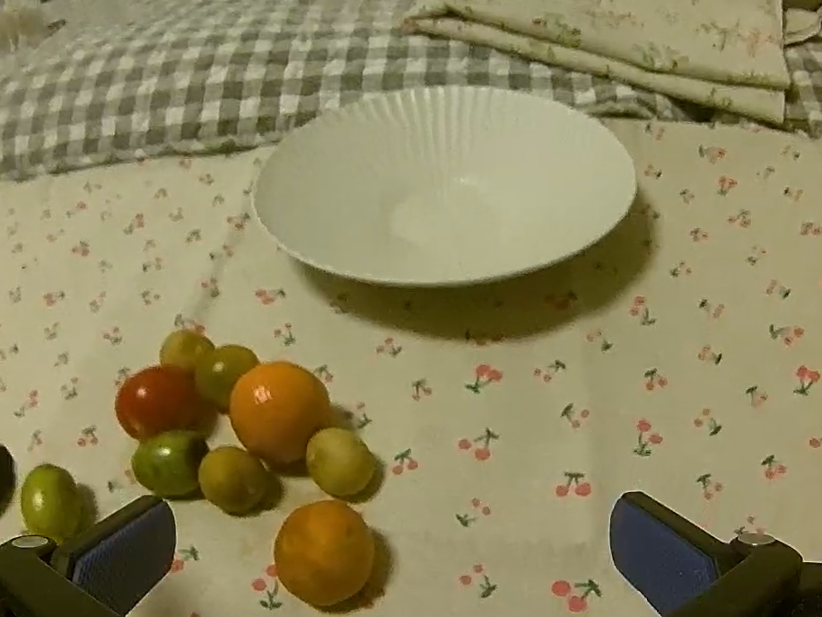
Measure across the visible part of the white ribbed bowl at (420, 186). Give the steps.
Actual size ≈ 21.1 cm
Edges: (256, 185), (635, 185)
Size in pixels = 635 - 256 = 379 px
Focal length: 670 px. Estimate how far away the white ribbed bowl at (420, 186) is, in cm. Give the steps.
Distance = focal length · actual size / size in pixels = 670 · 21.1 / 379 = 37.3 cm
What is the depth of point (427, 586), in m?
0.229
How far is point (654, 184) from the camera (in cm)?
39.4
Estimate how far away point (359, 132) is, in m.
0.423
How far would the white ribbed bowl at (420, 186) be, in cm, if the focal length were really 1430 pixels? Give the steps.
Distance = focal length · actual size / size in pixels = 1430 · 21.1 / 379 = 79.6 cm
